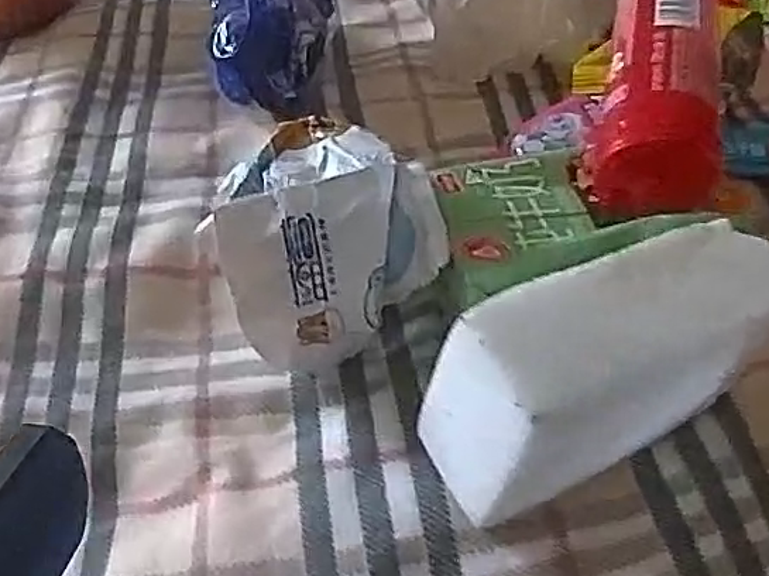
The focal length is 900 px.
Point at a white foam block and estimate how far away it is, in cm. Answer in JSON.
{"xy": [608, 359], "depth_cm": 17.8}
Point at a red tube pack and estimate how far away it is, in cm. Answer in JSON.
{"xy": [658, 91], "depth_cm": 25.0}
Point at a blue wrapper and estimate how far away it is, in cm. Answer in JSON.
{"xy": [273, 13], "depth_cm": 32.0}
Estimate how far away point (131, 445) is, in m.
0.21
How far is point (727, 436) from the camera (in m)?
0.22
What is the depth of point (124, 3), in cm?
41.3
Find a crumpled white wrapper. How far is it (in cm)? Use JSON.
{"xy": [319, 246], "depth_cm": 22.3}
